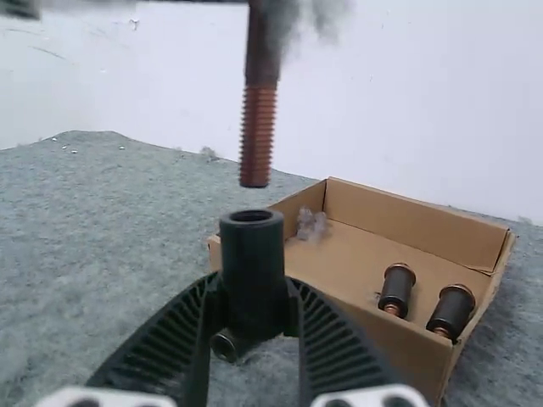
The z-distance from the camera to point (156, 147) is 60 cm.
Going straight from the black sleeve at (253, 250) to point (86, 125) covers 70 cm.
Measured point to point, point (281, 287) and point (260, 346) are 12 cm apart.
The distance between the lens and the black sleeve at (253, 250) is 11 cm.
